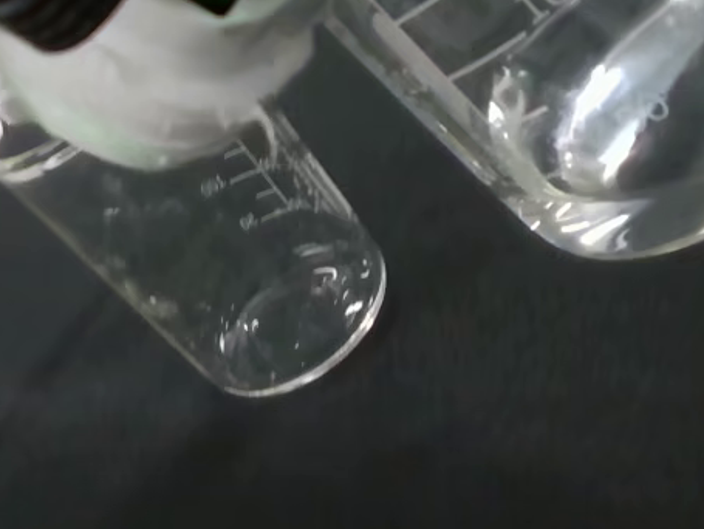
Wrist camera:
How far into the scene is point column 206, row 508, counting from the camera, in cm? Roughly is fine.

25 cm.

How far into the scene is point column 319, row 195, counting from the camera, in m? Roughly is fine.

0.25 m.

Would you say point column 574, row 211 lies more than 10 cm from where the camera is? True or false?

True.

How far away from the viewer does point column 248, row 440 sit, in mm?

256 mm.

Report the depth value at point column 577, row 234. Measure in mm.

241 mm.

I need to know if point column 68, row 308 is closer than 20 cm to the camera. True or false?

False.

